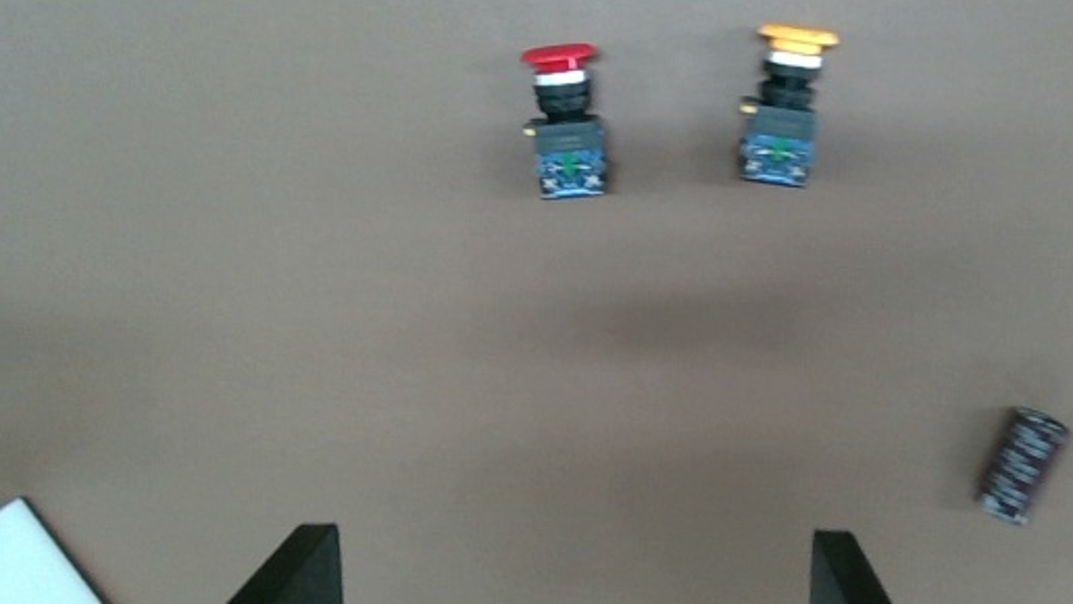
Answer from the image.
Operator: So how long's the black cylinder?
Robot: ~6 cm.
